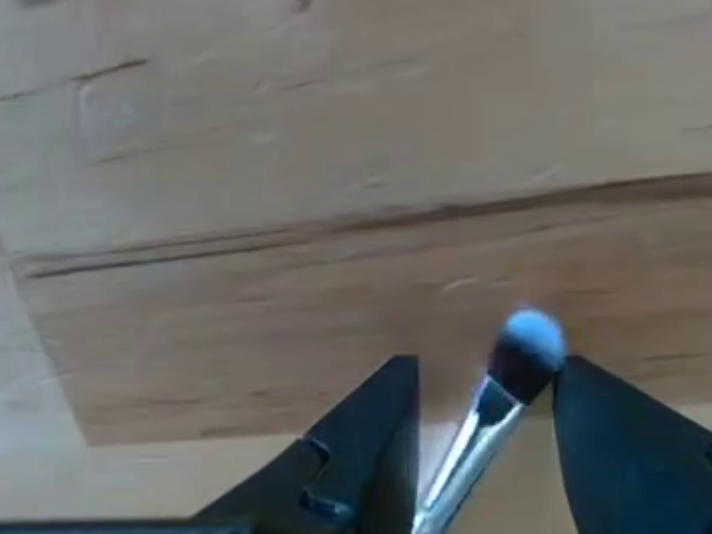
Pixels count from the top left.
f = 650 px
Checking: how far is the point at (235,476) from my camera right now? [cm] approximately 12.4 centimeters
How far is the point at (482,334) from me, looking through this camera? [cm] approximately 10.3 centimeters
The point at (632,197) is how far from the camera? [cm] approximately 9.0 centimeters
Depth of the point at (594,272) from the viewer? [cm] approximately 9.6 centimeters
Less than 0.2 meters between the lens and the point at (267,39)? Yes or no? yes
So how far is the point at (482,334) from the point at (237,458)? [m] approximately 0.051 meters
